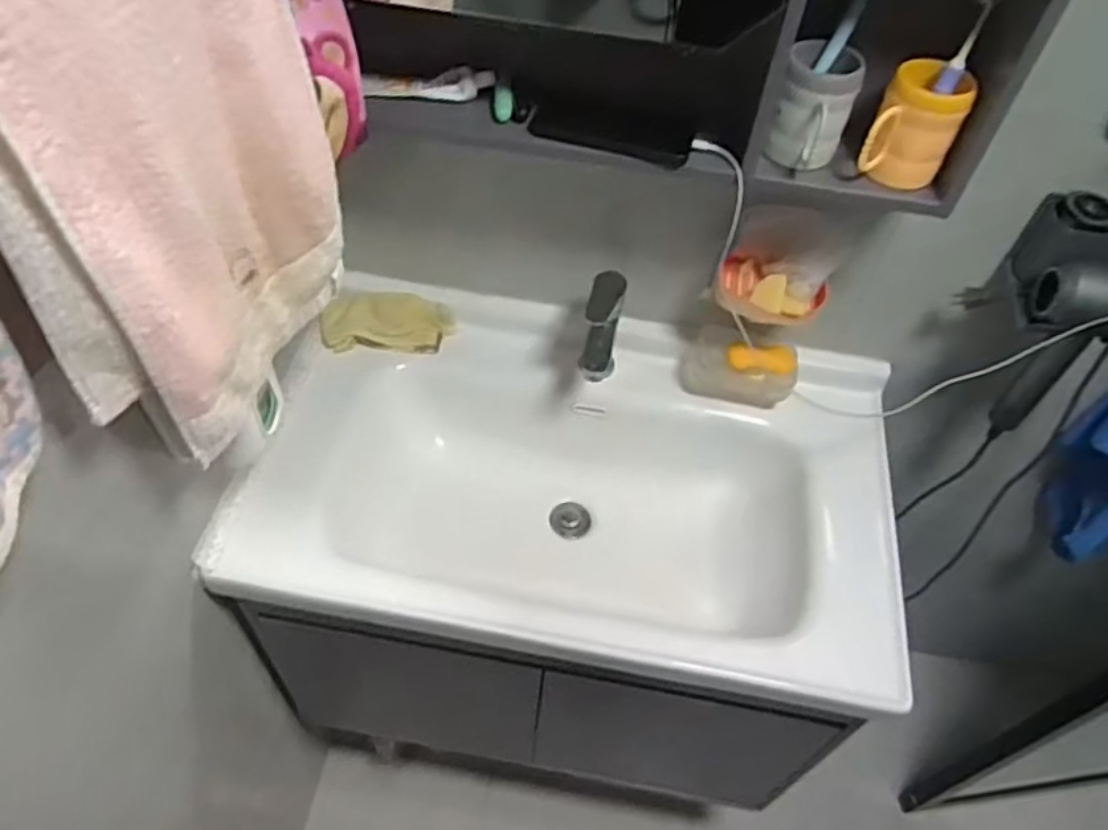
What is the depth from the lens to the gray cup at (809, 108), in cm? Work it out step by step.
Edges: (821, 41), (786, 172)
Physical size parallel to the image plane ≈ 13.5 cm
Size in the image = √((821 − 786)² + (172 − 41)²) = 136 px
Focal length ≈ 770 px
Distance = focal length × physical size ÷ size in the image = 770 × 13.5 ÷ 136 = 76.4 cm
